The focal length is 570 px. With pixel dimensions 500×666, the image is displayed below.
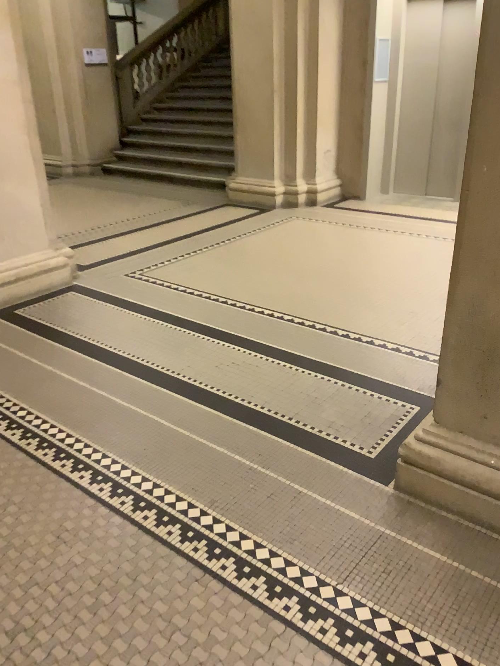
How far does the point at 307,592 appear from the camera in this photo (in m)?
1.74

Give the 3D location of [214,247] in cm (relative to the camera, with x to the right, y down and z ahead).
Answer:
(-29, -72, 474)

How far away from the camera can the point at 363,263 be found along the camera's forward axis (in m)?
4.41

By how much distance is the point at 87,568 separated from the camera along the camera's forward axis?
1.85 m

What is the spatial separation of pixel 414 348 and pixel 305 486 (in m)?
1.34

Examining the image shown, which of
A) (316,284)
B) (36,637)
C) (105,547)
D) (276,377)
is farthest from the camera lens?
(316,284)

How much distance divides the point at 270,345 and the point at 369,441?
1.04m

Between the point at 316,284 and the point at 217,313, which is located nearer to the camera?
the point at 217,313

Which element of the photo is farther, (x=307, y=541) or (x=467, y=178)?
(x=307, y=541)

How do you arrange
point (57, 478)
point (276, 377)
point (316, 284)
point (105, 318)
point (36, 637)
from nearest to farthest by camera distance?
point (36, 637) → point (57, 478) → point (276, 377) → point (105, 318) → point (316, 284)

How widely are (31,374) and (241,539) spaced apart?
5.50ft

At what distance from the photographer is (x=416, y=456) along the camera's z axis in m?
2.06

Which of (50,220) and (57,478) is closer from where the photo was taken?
(57,478)

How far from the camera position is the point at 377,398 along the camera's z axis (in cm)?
271

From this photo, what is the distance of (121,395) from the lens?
9.31 feet

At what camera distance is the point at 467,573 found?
5.83 ft

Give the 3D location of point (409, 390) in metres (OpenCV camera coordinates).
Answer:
(0.77, 0.28, 2.76)

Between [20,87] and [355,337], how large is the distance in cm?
285

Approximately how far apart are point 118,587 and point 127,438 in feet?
2.68

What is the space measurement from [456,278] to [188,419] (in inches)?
55.1

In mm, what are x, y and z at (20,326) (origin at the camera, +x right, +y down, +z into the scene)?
(-1466, -40, 3615)

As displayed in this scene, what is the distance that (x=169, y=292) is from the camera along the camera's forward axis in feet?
13.4

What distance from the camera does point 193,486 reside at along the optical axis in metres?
2.20
